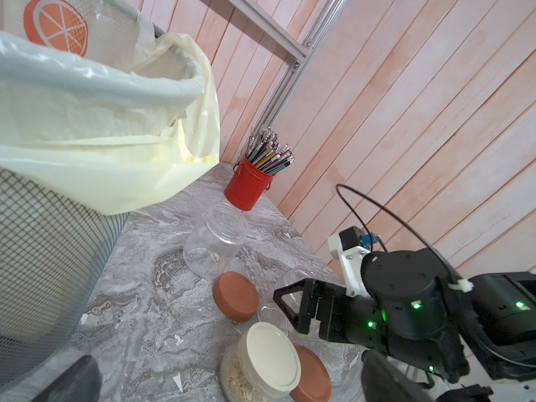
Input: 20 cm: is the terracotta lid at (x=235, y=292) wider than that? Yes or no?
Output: no
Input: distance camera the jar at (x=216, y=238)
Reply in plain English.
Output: Estimated at 39.1 cm.
